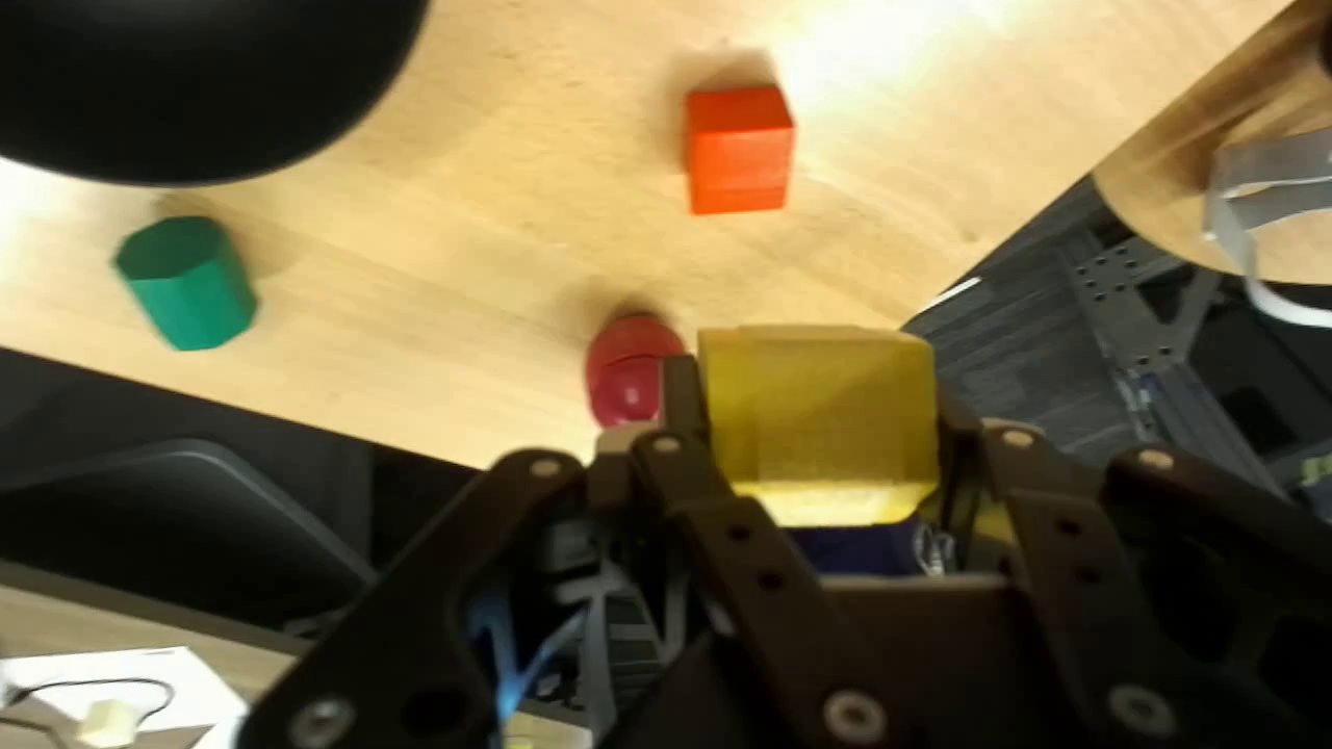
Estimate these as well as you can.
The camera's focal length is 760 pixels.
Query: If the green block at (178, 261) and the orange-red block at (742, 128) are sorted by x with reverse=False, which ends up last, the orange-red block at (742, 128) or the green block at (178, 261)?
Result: the orange-red block
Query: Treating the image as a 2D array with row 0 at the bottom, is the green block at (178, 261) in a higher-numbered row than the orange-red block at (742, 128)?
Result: no
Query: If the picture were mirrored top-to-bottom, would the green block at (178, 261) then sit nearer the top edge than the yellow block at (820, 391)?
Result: no
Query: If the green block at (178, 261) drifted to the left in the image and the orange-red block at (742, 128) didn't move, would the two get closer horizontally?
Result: no
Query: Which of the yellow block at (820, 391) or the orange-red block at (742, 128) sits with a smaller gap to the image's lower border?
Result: the yellow block
